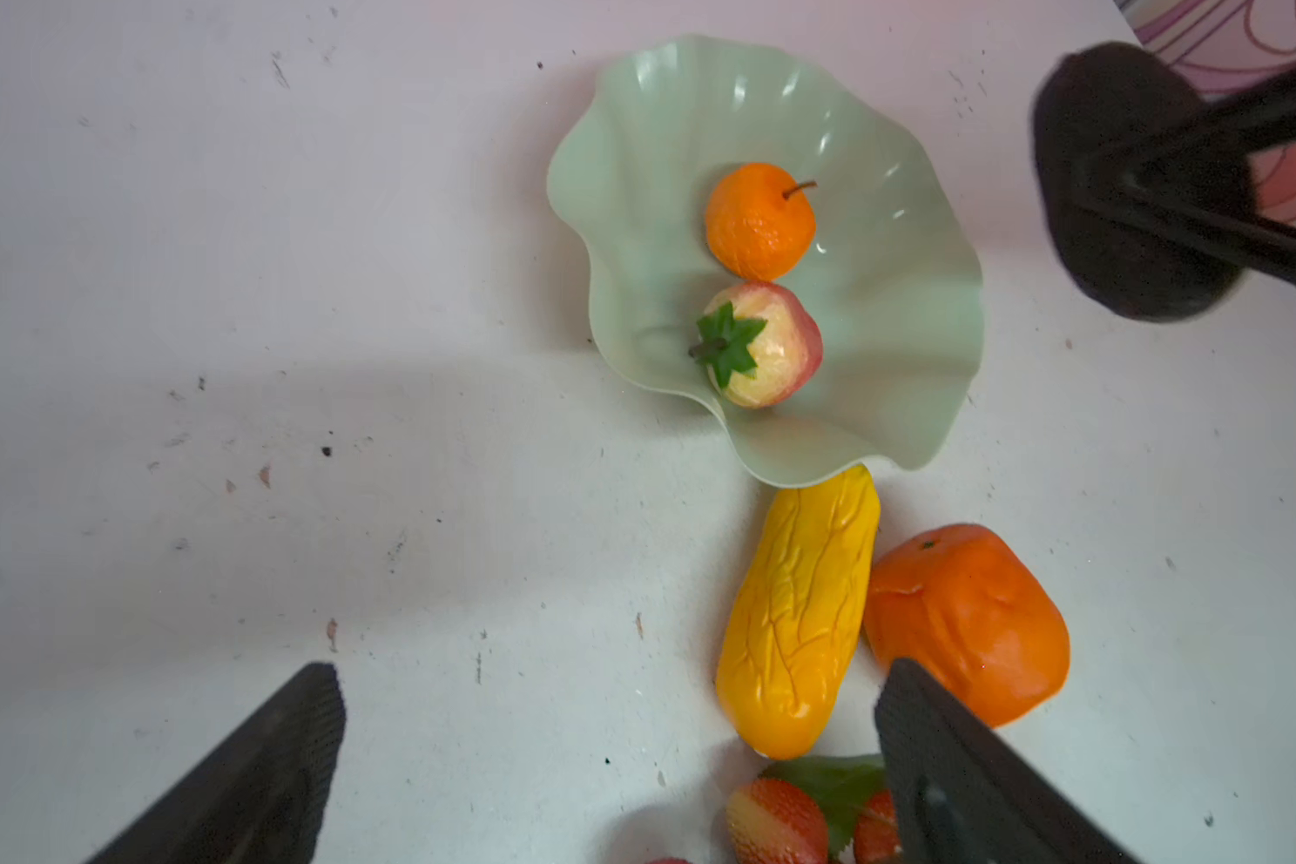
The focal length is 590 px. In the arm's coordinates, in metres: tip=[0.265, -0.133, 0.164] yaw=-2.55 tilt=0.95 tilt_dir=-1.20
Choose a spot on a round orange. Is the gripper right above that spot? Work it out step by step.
Round orange: at (762, 222)
Where the gripper would land: (478, 687)
Gap right in the image ≈ 0.122 m
Gap up in the image ≈ 0.199 m
Image right, in the arm's axes = (cos(yaw), sin(yaw)) = (cos(-2.55), sin(-2.55)) = (-0.830, -0.558)
Image up, in the arm's axes = (-sin(yaw), cos(yaw)) = (0.558, -0.830)
Move = gap right × image right + gap up × image up = 0.122 × (-0.830, -0.558) + 0.199 × (0.558, -0.830) = (0.010, -0.233) m
Goal = tip + move = (0.265, -0.133) + (0.010, -0.233) = (0.275, -0.366) m
Distance to move = √(0.010² + (-0.233)²) = 0.233 m
Lined up (within 0.02 m)? 0.233 ≥ 0.02, so no
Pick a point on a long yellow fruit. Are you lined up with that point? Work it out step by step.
Long yellow fruit: at (791, 636)
Where the gripper would land: (478, 687)
Gap right in the image ≈ 0.114 m
Gap up in the image ≈ 0.016 m
Image right, in the arm's axes = (cos(yaw), sin(yaw)) = (cos(-2.55), sin(-2.55)) = (-0.830, -0.558)
Image up, in the arm's axes = (-sin(yaw), cos(yaw)) = (0.558, -0.830)
Move = gap right × image right + gap up × image up = 0.114 × (-0.830, -0.558) + 0.016 × (0.558, -0.830) = (-0.086, -0.077) m
Goal = tip + move = (0.265, -0.133) + (-0.086, -0.077) = (0.179, -0.210) m
Distance to move = √((-0.086)² + (-0.077)²) = 0.115 m
Lined up (within 0.02 m)? 0.115 ≥ 0.02, so no
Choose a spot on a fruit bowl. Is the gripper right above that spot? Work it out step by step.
Fruit bowl: at (704, 106)
Where the gripper would land: (478, 687)
Gap right in the image ≈ 0.095 m
Gap up in the image ≈ 0.269 m
Image right, in the arm's axes = (cos(yaw), sin(yaw)) = (cos(-2.55), sin(-2.55)) = (-0.830, -0.558)
Image up, in the arm's axes = (-sin(yaw), cos(yaw)) = (0.558, -0.830)
Move = gap right × image right + gap up × image up = 0.095 × (-0.830, -0.558) + 0.269 × (0.558, -0.830) = (0.071, -0.276) m
Goal = tip + move = (0.265, -0.133) + (0.071, -0.276) = (0.336, -0.409) m
Distance to move = √(0.071² + (-0.276)²) = 0.285 m
Lined up (within 0.02 m)? 0.285 ≥ 0.02, so no
